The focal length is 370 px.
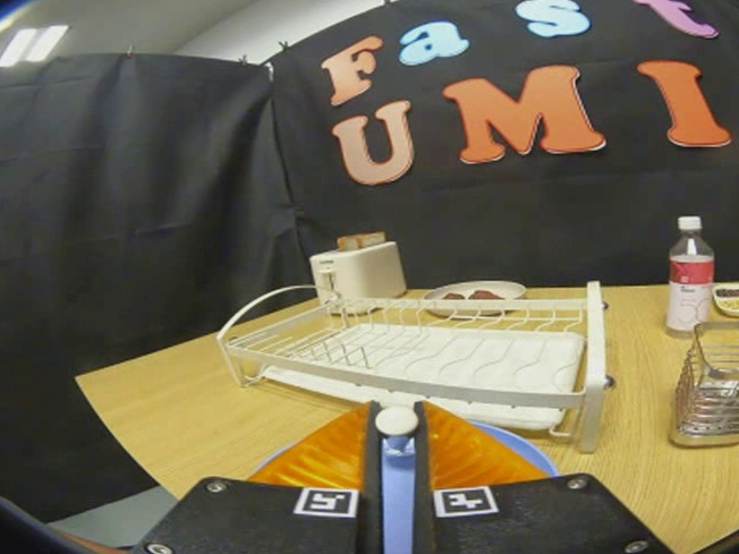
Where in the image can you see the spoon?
(397,420)

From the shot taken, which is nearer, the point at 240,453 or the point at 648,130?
the point at 240,453

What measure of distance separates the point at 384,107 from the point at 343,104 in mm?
147

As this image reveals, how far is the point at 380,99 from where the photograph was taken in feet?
2.896

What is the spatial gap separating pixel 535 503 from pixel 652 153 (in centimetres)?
78.3

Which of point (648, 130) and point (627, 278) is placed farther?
point (627, 278)

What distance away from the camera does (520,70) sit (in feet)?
2.119

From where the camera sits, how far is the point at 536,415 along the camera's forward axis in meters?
0.267

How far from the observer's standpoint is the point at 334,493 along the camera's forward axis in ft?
0.227

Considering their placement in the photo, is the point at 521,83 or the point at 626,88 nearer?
the point at 626,88

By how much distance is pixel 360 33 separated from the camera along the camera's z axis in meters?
0.844

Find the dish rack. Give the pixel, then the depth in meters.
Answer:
(432,357), 0.463 meters

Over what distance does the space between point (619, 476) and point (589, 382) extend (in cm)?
9.2

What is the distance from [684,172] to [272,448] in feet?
2.786

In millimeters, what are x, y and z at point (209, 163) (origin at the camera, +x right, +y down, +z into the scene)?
(-503, -405, 1035)

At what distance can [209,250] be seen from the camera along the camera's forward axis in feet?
3.507

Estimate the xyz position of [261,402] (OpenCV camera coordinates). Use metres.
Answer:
(-0.134, 0.176, 0.419)

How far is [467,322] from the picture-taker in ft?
1.907

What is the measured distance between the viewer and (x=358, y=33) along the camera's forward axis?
84.9 cm
